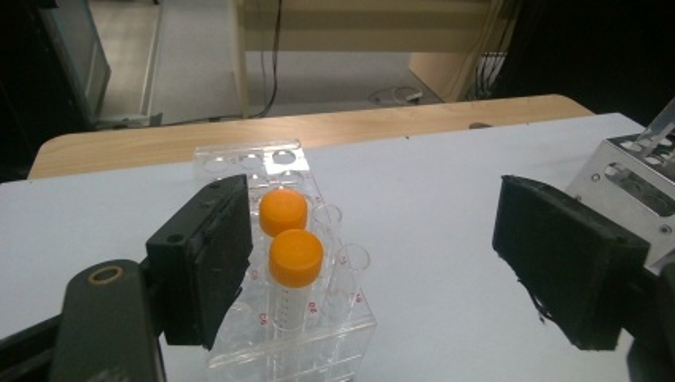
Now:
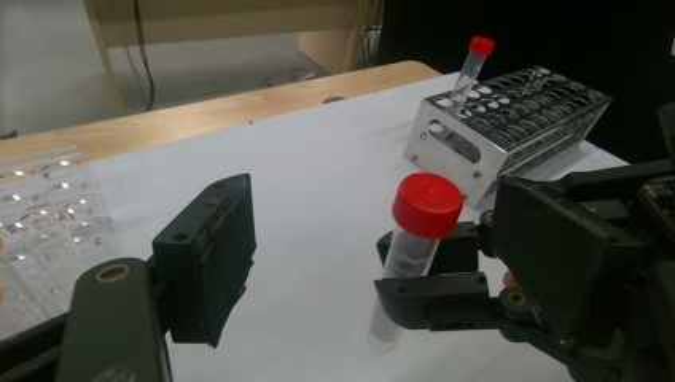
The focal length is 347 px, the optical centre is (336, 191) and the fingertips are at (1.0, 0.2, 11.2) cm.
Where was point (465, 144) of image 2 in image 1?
[651, 194]
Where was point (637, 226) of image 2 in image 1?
out of view
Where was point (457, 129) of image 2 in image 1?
[647, 177]
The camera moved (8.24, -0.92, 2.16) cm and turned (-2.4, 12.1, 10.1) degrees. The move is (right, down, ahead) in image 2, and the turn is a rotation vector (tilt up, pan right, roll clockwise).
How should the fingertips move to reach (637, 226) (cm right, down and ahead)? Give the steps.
Same point in image 1: out of view, so can't triangulate
Estimated depth ≈ 12.1 cm
Right of the camera = (x − centre x) × depth / focal length = (637 − 336) × 12.1 / 347 = 10.5 cm
Down from the camera = (y − centre y) × depth / focal length = (226 − 191) × 12.1 / 347 = 1.2 cm
Offset = (right, down, depth) − fingertips = (10.5, 1.2, 12.1) − (1.0, 0.2, 11.2) = (9.5, 1.0, 0.9) cm
Is that point where the fingertips would close? no
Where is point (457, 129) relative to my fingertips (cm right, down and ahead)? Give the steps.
Same point in image 1: (647, 177)
Lens distortion: small
Corrected for the turn = (647, 177) rotated by (2.4, -12.1, -10.1) degrees = (529, 124)
Disparity in x = 529 − 457 = 72 px
Pixels from centre = 529 − 336 = 193 px
Depth = (focal length × move right − pixels from centre × move ahead) / disparity = (347 × 8.24 − 193 × 2.16) / 72 = (2859.28 − 416.88) / 72 = 2442.4 / 72 = 33.9 cm
Right of the camera = (x − centre x) × depth / focal length = (457 − 336) × 33.9 / 347 = 11.8 cm
Down from the camera = (y − centre y) × depth / focal length = (129 − 191) × 33.9 / 347 = -6.1 cm
Offset = (right, down, depth) − fingertips = (11.8, -6.1, 33.9) − (1.0, 0.2, 11.2) = (10.8, -6.3, 22.7) cm
Is that point where the fingertips would close? no
